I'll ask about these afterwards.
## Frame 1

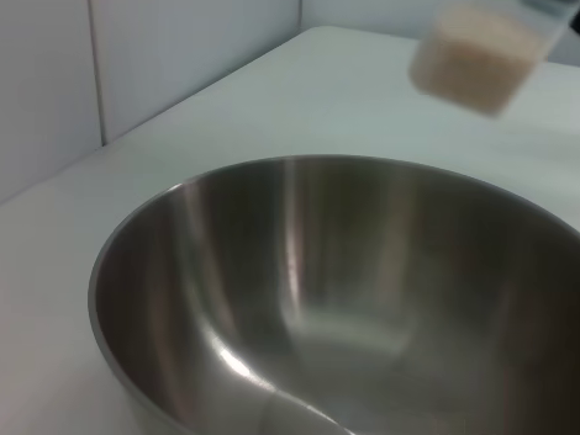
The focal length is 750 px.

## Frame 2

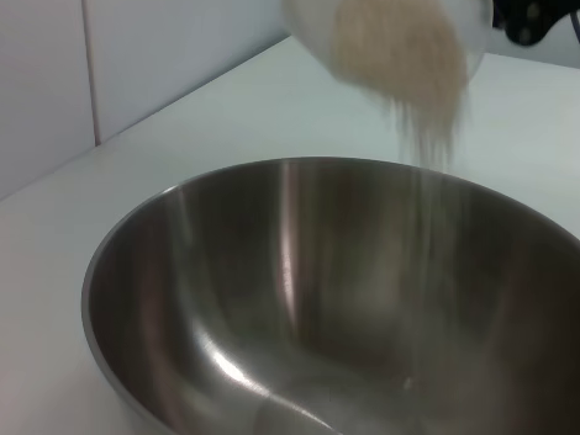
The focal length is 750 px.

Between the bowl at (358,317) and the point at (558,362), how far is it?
11.3 centimeters

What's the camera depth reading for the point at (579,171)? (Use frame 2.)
59.5 centimeters

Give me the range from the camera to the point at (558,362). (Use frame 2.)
33.0 centimeters

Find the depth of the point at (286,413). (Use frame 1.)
36.2 centimeters

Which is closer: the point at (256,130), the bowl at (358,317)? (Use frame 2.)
the bowl at (358,317)

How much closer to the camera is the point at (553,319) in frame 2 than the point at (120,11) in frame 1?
23.9 centimeters

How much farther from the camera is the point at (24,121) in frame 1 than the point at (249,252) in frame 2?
11.8 centimeters

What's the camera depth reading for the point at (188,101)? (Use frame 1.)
69.2 centimeters

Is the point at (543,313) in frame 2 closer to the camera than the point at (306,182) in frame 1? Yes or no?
yes

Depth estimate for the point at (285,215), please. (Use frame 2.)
40.5 centimeters

